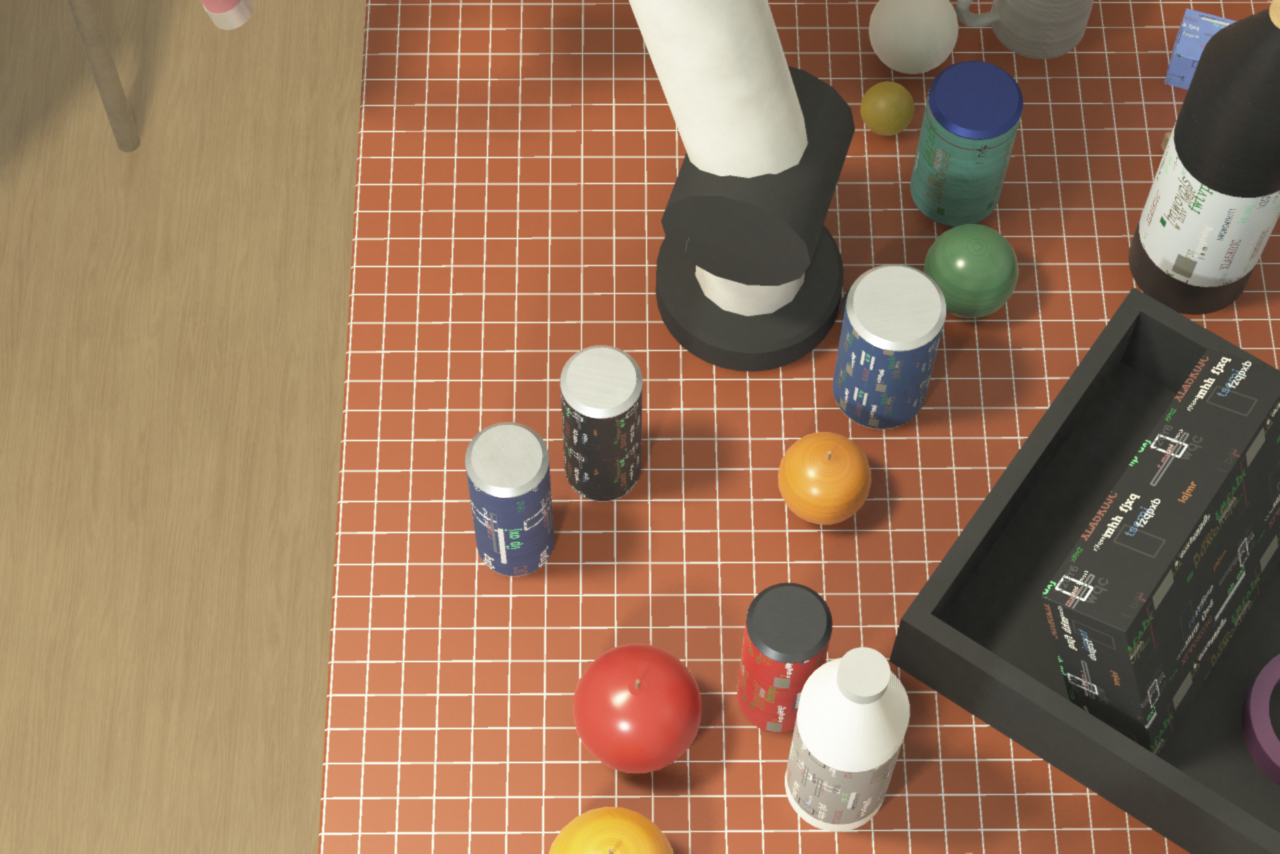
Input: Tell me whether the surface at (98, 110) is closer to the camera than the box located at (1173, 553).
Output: nope
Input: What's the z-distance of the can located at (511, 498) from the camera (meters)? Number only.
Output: 1.45
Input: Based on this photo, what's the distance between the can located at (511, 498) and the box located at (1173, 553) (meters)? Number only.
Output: 0.41
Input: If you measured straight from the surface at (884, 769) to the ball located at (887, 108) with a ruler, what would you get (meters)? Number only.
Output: 0.54
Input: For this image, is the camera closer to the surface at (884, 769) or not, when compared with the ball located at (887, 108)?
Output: yep
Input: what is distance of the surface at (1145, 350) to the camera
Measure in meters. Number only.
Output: 1.61
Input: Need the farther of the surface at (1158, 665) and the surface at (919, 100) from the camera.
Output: surface at (919, 100)
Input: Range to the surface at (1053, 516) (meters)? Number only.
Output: 1.59
